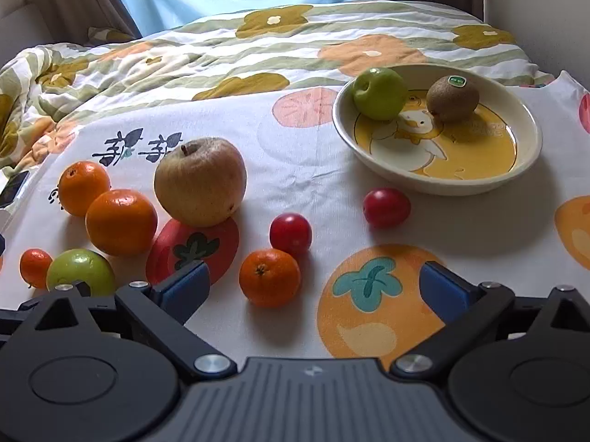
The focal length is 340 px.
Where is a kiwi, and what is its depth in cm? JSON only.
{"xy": [451, 96], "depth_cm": 30.5}
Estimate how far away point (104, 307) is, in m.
0.075
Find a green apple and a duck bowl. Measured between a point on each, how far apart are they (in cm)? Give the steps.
Green apple: at (380, 90), depth ≈ 30.7 cm
Duck bowl: at (469, 156), depth ≈ 28.8 cm
Gap across the image ≈ 10.1 cm
Depth gap = 30.7 - 28.8 = 1.9 cm
Straight-line distance = sqrt(gap across the image^2 + depth gap^2) = sqrt(10.1^2 + 1.9^2) = 10.3 cm
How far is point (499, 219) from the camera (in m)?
0.242
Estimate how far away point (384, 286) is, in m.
0.217
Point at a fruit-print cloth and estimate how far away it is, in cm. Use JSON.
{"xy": [589, 218], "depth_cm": 22.6}
